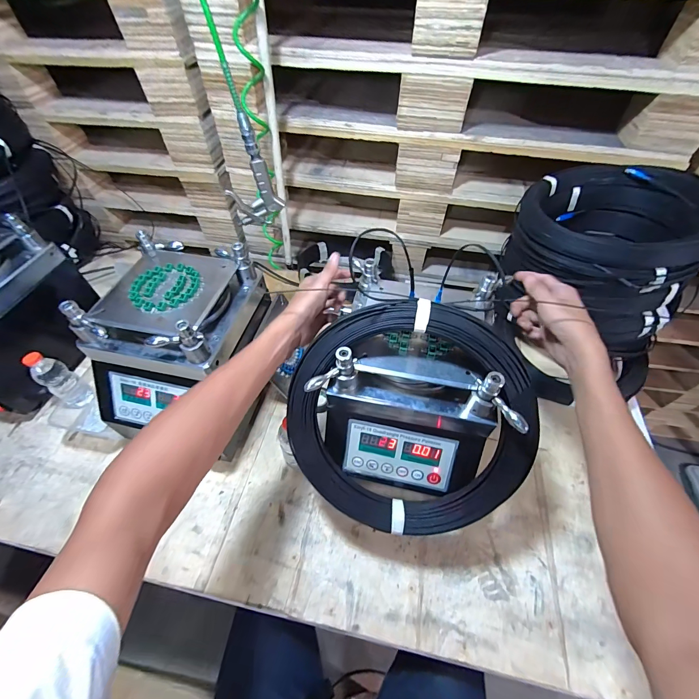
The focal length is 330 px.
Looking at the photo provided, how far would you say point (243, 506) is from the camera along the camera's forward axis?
574mm

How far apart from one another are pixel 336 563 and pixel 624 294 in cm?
65.3

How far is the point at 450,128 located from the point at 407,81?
129mm

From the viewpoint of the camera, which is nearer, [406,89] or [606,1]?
[406,89]

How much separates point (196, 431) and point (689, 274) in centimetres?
74.9

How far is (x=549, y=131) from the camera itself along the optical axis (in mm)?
702

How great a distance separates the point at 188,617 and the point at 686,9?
196.6 centimetres

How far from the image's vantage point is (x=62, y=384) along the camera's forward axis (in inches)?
26.20

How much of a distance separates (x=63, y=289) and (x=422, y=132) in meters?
0.862

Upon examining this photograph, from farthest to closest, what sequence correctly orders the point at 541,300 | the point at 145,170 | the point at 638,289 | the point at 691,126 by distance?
the point at 145,170
the point at 691,126
the point at 638,289
the point at 541,300

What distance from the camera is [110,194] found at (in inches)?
41.30

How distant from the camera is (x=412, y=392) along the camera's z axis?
44.3 centimetres

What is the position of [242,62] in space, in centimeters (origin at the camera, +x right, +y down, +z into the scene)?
(-22.0, -58.9, 67.3)

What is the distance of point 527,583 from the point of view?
500 mm

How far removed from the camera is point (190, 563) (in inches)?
20.61

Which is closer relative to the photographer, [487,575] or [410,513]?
[410,513]

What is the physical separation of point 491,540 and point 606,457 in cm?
30.1

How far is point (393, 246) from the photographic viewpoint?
93.7 centimetres

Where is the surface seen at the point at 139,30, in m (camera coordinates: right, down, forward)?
(-0.439, -0.665, 0.685)

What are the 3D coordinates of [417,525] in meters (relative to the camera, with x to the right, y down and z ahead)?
(0.091, 0.235, 0.438)

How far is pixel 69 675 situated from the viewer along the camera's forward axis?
178 millimetres

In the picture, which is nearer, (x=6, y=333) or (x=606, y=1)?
(x=6, y=333)

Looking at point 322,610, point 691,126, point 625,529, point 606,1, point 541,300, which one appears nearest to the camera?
point 625,529
